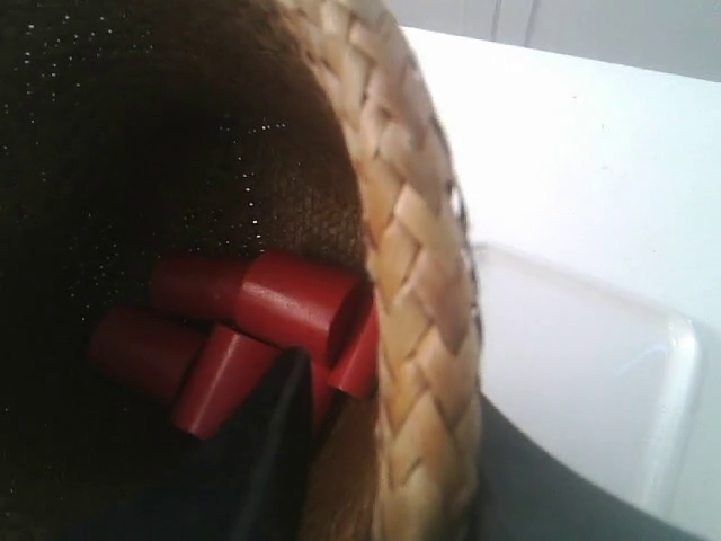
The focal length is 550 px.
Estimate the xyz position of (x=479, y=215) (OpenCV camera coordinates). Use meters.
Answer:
(0.105, -0.027, 0.486)

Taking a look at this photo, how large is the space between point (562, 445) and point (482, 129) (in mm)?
292

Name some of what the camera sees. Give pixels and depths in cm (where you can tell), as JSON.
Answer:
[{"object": "straw basket", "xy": [417, 259]}, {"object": "table", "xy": [563, 135], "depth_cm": 52.5}]

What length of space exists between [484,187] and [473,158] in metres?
0.04

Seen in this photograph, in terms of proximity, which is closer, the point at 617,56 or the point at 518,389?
the point at 518,389

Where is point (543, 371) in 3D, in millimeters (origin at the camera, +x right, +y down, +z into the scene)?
(136, 92, 413)

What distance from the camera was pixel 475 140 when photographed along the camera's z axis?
1.734ft

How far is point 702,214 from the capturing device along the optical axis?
1.549ft

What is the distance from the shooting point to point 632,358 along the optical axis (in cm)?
41.5

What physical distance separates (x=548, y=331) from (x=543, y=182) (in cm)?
14.4

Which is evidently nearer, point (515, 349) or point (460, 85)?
point (515, 349)

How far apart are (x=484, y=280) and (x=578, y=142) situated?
0.568ft

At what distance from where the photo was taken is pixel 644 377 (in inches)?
16.05

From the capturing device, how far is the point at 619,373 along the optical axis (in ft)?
1.34

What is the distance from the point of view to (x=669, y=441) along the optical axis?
38.5 centimetres

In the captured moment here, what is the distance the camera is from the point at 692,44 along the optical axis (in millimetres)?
570

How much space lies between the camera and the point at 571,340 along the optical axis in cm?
42.4
